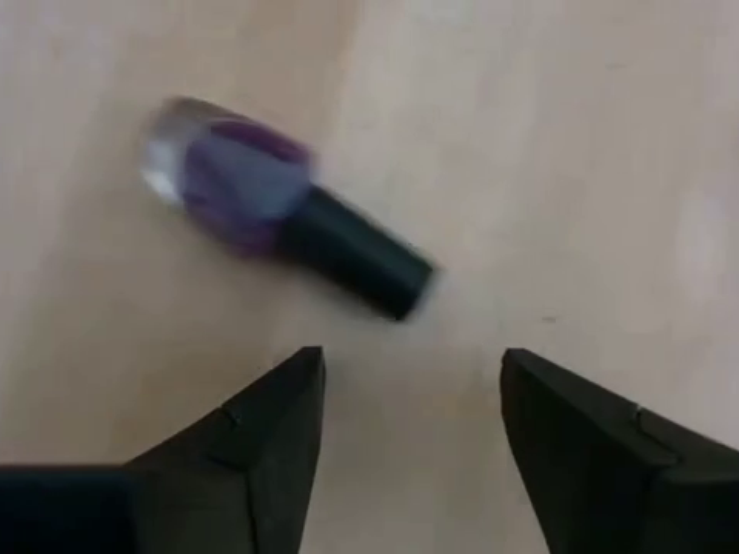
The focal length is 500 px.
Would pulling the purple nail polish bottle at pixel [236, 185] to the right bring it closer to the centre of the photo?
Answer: yes
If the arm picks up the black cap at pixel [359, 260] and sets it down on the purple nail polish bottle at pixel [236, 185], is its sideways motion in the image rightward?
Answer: no
